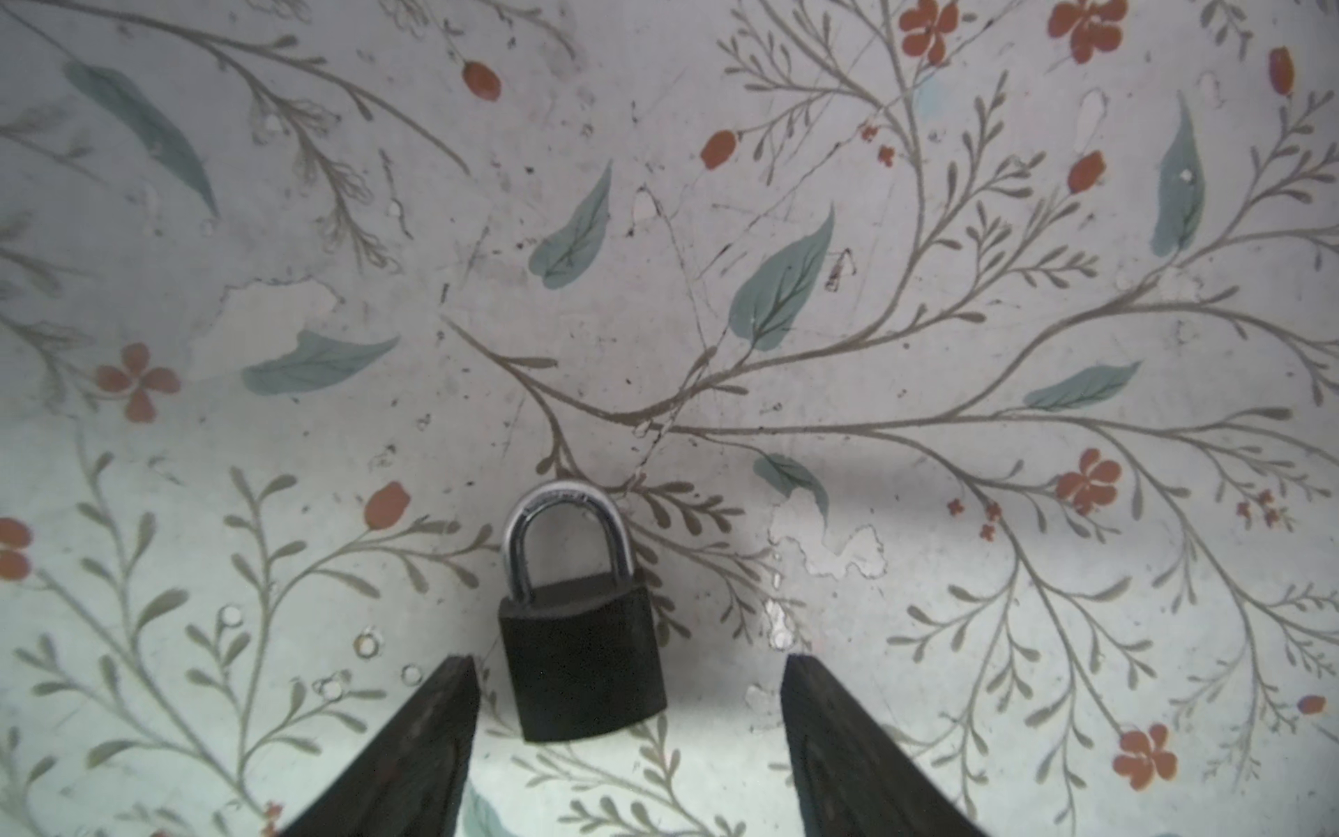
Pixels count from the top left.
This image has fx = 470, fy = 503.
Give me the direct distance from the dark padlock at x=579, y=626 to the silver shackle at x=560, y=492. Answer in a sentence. The distance separating the dark padlock at x=579, y=626 and the silver shackle at x=560, y=492 is roughly 0.026 meters.
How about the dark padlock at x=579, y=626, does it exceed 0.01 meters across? Yes.
